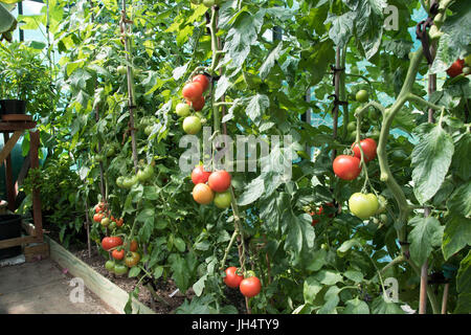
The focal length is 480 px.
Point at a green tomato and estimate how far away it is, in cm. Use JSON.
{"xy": [363, 205], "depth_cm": 101.0}
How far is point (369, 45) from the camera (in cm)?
101.6
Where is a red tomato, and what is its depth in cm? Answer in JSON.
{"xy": [346, 166], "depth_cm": 103.6}
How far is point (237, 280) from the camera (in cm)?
133.5
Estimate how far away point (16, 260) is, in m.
2.862
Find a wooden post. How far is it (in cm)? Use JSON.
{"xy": [36, 190], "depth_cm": 285.8}
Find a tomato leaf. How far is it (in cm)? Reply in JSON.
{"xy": [431, 162], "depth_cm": 93.7}
